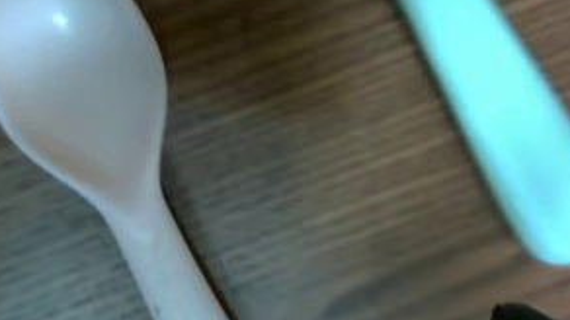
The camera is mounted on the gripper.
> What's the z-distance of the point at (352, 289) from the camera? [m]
About 0.155 meters
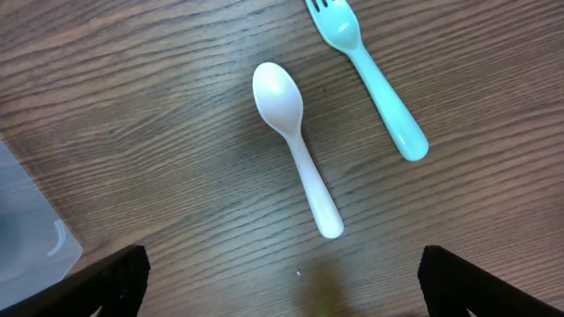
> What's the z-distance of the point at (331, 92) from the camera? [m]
About 0.216 meters
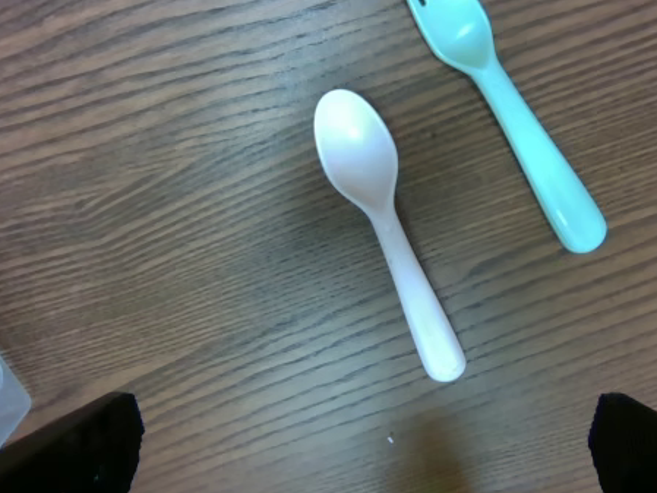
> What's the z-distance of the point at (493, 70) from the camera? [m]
About 0.193 meters
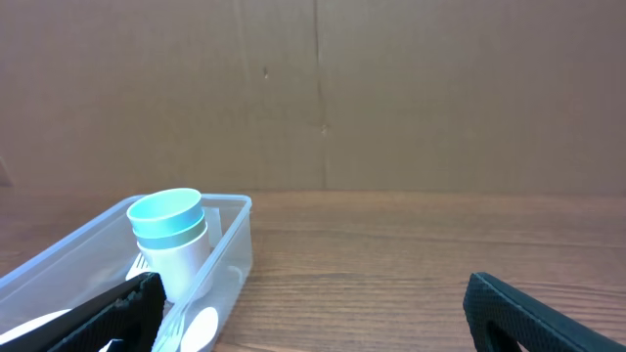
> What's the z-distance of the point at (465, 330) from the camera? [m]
About 0.317 meters
